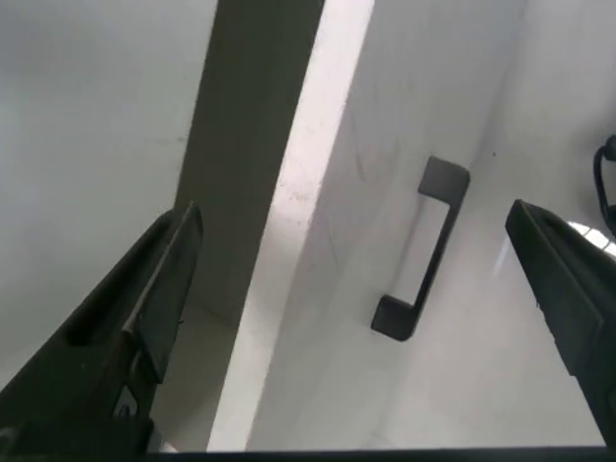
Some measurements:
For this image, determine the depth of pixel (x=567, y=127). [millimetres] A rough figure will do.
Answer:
570 mm
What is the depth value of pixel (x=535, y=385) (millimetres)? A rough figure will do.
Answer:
590 mm
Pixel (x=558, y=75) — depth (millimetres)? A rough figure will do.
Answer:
576 mm
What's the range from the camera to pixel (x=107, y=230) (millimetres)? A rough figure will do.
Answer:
164 mm
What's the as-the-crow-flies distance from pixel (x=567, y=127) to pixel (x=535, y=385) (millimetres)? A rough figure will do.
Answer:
374 mm
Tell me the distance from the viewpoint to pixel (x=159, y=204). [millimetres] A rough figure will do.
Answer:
181 mm
